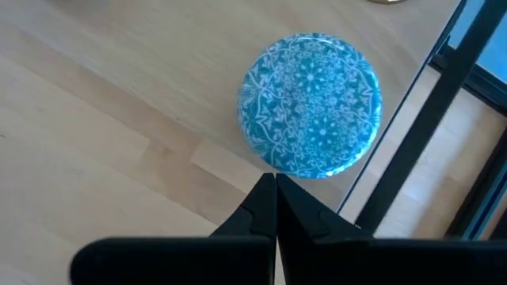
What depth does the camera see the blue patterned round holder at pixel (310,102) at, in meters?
About 0.107 meters from the camera.
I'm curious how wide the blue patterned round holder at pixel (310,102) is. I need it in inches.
Just about 2.4 inches.
